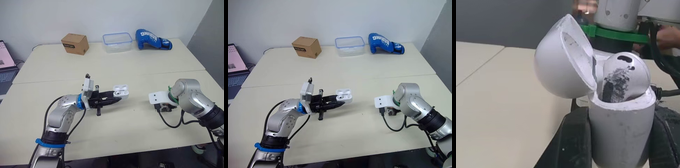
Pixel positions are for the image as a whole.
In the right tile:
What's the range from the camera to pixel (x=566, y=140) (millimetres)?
72
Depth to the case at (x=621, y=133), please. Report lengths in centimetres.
7.5
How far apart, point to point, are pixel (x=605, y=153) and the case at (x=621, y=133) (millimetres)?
9
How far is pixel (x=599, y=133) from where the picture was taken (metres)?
0.078
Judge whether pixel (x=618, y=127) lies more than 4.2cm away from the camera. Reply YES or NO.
YES
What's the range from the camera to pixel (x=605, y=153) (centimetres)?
8.0
